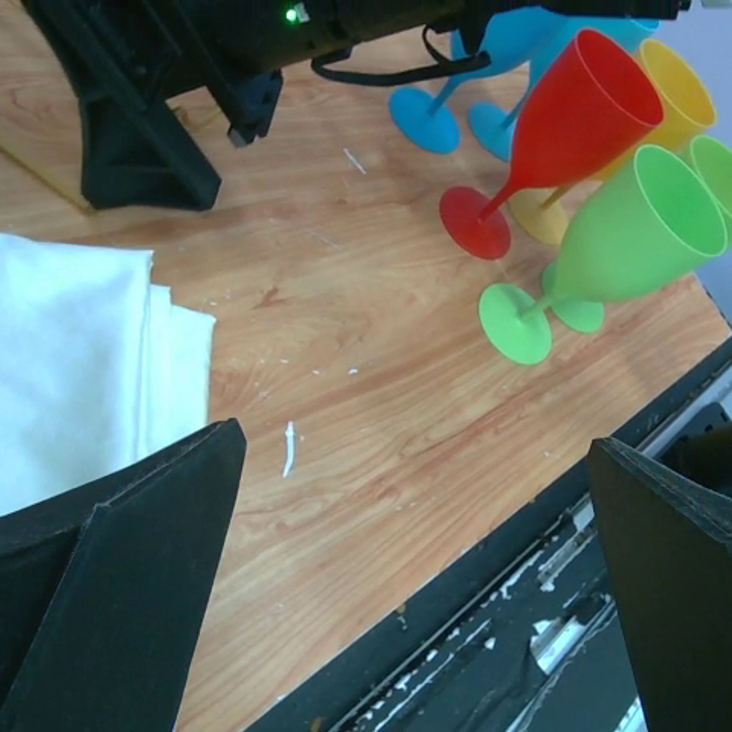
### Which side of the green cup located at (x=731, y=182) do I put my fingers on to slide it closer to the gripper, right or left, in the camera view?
Right.

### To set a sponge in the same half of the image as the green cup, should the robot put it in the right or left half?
Right.

